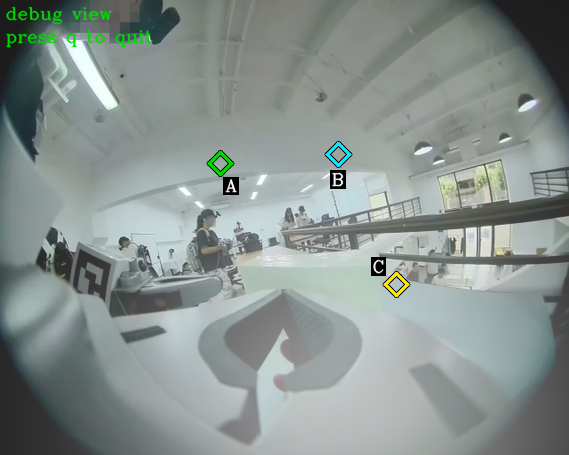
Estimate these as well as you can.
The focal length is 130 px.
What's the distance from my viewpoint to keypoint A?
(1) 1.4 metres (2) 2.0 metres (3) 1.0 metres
(2)
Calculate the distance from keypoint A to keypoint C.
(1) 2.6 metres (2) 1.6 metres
(1)
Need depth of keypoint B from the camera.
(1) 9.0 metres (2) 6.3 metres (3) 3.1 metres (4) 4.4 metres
(3)
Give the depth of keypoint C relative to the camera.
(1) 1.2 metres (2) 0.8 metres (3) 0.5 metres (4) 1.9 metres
(3)
